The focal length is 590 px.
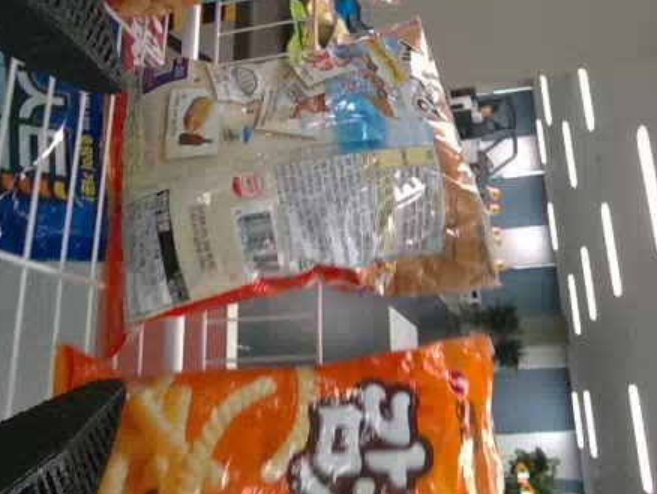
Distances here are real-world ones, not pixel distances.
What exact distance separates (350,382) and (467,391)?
6.7cm

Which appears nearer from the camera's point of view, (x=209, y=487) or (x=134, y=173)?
(x=209, y=487)

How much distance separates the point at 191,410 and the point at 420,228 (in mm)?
145

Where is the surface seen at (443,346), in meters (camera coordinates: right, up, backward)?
(0.063, -0.055, -0.325)

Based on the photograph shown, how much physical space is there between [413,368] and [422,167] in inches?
4.16

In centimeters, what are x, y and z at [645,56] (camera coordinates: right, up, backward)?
(112.8, 67.9, -202.4)

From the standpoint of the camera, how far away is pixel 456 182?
1.031ft

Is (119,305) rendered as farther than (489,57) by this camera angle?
No

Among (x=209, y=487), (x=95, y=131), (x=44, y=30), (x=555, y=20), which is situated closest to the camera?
(x=44, y=30)

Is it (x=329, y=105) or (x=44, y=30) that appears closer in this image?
(x=44, y=30)

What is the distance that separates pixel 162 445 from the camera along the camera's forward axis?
0.27 metres

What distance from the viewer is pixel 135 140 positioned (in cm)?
31.8

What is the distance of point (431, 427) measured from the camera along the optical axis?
0.968 ft

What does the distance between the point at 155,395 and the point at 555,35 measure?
2.05m

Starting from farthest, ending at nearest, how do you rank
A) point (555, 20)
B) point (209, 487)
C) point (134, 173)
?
point (555, 20) → point (134, 173) → point (209, 487)

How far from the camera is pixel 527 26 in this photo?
6.353ft

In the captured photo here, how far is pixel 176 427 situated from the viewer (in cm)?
27.1

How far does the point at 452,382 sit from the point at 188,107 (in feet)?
0.66

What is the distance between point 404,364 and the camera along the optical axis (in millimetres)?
309

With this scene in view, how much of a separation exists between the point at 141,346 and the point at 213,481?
12.2 cm

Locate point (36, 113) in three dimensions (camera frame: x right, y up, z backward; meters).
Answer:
(-0.172, 0.079, -0.354)

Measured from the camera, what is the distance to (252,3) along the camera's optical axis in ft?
3.54

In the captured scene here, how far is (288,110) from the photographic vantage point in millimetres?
308
